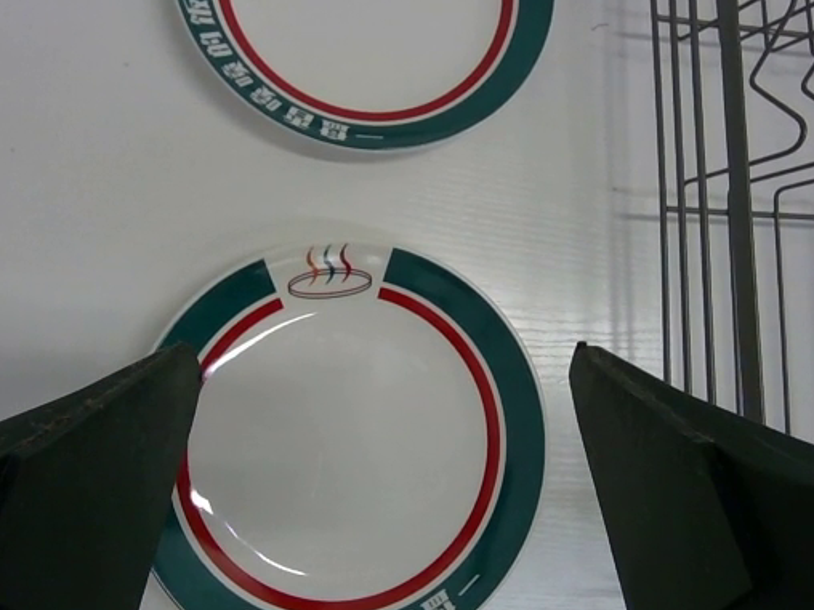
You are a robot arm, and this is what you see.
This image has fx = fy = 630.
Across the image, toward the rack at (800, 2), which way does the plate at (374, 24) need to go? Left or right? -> Right
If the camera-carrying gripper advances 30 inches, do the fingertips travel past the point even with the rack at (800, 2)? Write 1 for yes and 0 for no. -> 1
